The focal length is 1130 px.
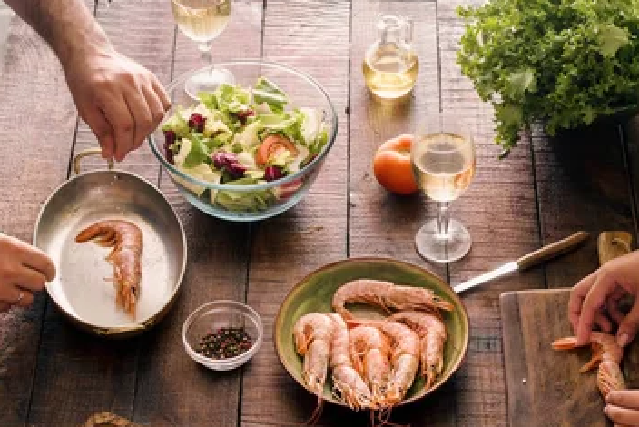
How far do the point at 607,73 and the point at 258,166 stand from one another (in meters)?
0.57

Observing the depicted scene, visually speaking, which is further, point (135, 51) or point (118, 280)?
point (135, 51)

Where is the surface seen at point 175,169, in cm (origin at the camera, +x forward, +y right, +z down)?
(178, -22, -7)

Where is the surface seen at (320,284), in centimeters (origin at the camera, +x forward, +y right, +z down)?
(173, 0, 11)

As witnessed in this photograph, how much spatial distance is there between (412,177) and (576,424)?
50cm

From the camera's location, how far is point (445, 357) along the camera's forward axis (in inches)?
64.2

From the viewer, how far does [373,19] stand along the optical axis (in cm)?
219

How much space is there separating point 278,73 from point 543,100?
49 cm

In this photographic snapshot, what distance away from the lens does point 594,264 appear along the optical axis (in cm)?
176

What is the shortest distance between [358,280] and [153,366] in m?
0.33

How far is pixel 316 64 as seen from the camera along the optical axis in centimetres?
211

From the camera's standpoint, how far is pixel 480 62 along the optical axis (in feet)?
6.01

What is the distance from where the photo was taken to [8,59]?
2.14 m

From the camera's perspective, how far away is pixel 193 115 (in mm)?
1885

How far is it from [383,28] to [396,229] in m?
0.41

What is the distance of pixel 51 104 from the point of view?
205 centimetres

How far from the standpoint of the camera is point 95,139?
2.00 m

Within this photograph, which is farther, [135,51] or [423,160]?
[135,51]

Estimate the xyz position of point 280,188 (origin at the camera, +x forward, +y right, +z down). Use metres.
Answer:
(1.76, -0.06, -0.04)

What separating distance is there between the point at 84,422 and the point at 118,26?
89 cm
